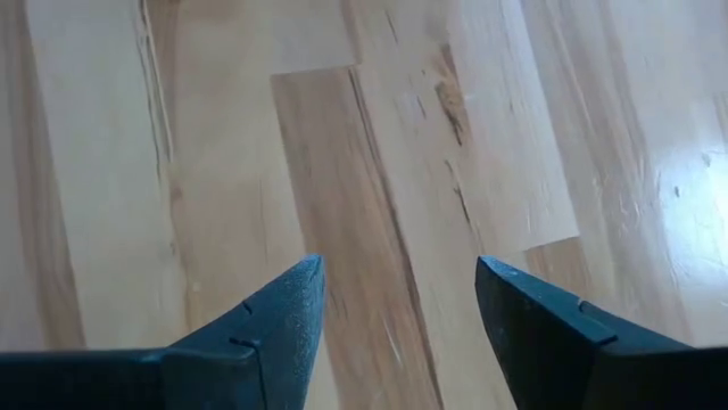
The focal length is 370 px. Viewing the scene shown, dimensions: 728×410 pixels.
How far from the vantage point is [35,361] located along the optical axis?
0.114 ft

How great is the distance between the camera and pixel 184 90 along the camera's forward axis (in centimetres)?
15.3

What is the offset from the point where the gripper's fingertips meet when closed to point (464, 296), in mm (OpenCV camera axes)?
(32, 22, 57)

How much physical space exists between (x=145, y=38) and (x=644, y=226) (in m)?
0.252

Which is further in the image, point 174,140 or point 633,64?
point 633,64

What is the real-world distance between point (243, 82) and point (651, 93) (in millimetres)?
212

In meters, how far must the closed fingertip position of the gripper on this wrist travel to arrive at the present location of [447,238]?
0.063

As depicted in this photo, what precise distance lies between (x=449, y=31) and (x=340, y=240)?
0.114 m

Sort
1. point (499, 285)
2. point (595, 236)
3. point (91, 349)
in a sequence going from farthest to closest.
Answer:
point (595, 236) → point (91, 349) → point (499, 285)

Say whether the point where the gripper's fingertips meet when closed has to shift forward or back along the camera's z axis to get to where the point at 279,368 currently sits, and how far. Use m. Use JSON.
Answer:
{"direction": "back", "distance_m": 0.041}

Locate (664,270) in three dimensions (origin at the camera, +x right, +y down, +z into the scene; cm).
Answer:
(15.2, 3.3, 18.8)

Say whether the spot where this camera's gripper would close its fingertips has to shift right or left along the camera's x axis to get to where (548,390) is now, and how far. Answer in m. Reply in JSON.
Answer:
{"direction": "right", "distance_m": 0.024}

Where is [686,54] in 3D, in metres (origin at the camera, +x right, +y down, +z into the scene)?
(0.178, -0.086, 0.206)

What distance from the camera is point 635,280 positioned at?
0.185 meters

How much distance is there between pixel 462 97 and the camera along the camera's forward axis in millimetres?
176

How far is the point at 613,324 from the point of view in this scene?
0.215 ft

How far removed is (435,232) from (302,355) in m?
0.098

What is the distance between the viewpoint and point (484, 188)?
0.570 feet

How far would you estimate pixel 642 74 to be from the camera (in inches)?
7.83

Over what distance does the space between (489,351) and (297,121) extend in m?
0.134

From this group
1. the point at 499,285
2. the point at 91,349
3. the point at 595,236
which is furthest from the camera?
the point at 595,236

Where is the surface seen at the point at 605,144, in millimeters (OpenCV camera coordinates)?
(122, -32, 189)

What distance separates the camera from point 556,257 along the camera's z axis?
177 millimetres

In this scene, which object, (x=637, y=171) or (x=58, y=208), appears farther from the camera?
(x=637, y=171)

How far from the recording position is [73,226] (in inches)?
5.54

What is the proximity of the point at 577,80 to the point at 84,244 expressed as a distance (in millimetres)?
238

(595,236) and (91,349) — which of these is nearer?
(91,349)
